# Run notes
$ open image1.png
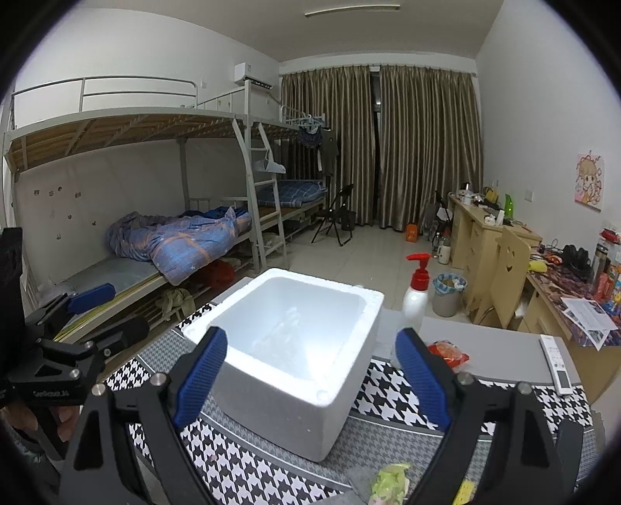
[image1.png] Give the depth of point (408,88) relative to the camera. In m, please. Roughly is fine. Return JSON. {"estimate_m": 2.7}
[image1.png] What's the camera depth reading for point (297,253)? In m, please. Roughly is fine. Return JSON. {"estimate_m": 2.8}
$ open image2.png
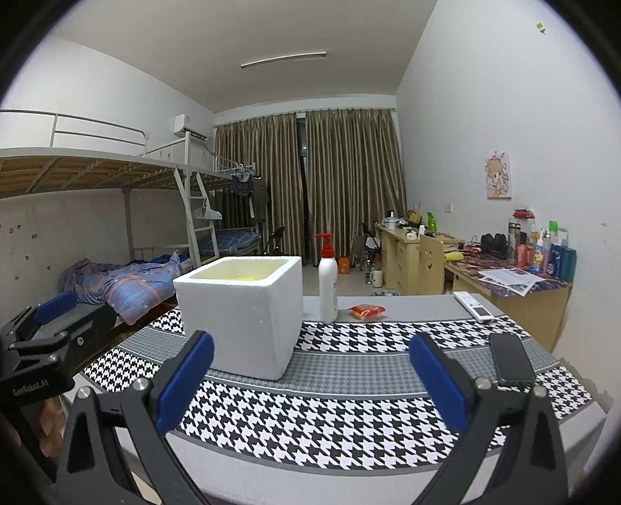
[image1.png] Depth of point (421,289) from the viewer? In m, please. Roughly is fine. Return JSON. {"estimate_m": 0.3}
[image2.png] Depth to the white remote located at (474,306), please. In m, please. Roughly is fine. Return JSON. {"estimate_m": 0.5}
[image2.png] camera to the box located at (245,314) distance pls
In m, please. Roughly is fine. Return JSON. {"estimate_m": 0.3}
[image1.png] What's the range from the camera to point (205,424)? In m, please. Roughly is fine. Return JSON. {"estimate_m": 0.3}
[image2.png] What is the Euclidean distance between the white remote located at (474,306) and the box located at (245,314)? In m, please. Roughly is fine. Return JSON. {"estimate_m": 0.5}
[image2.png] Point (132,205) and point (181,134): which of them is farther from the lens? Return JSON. {"estimate": "point (181,134)"}
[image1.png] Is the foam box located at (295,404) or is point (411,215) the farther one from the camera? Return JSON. {"estimate": "point (411,215)"}
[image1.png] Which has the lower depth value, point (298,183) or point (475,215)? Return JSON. {"estimate": "point (475,215)"}
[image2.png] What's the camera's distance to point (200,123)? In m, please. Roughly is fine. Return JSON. {"estimate_m": 3.4}
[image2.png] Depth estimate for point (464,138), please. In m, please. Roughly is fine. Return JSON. {"estimate_m": 1.5}
